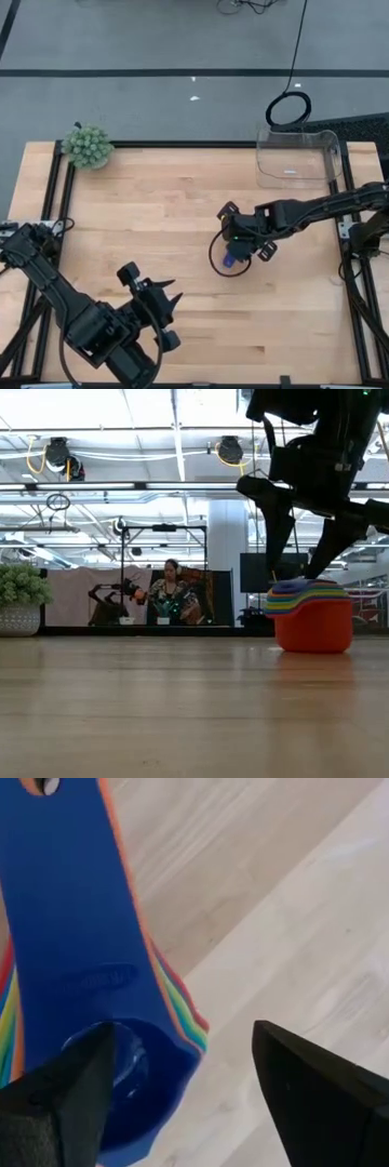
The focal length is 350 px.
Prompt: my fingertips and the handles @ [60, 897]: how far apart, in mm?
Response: Estimated at 54 millimetres.

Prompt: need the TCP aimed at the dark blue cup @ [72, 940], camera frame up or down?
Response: Up.

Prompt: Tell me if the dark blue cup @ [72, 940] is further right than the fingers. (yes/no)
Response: no

